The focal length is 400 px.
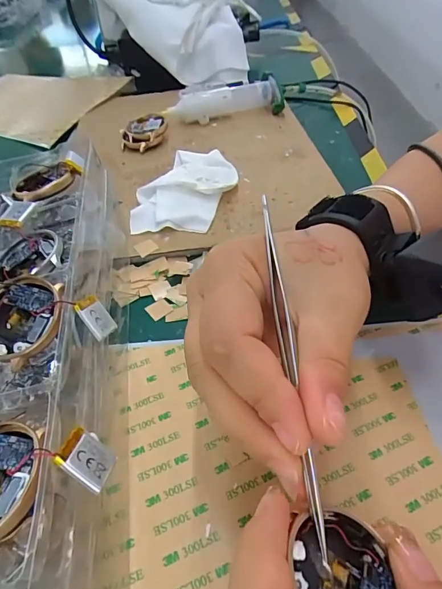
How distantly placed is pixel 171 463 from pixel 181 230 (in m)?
0.18

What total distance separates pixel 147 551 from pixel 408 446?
0.442 feet

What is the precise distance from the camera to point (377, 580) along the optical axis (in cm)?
12.6

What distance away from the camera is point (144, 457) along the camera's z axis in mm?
206

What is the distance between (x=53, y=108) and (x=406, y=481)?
0.67 metres

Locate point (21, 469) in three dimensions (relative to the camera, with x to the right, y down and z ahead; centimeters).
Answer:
(-7.4, 6.5, 14.8)

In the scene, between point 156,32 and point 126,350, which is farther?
point 156,32

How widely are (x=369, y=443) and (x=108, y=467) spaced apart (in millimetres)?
129

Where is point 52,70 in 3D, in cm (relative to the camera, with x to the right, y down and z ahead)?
(-85.0, -112.8, 200.8)

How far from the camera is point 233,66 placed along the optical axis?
1.720 feet

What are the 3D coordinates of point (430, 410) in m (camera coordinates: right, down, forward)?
(0.113, 0.062, 0.215)

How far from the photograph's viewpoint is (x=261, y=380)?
131 mm

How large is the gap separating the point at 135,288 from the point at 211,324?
162 millimetres

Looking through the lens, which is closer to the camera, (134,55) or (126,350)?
(126,350)

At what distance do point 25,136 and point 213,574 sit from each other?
1.673ft

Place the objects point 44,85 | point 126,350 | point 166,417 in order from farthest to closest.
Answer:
point 44,85 → point 126,350 → point 166,417

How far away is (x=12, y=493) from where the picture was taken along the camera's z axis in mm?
143

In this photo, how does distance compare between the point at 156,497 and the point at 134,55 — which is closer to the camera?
the point at 156,497

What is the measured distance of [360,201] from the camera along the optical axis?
21.6 cm

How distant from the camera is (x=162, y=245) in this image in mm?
308

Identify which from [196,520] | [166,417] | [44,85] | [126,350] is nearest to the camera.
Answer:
[196,520]

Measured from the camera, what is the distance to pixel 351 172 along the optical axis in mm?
371

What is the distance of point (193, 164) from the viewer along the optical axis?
0.37 meters
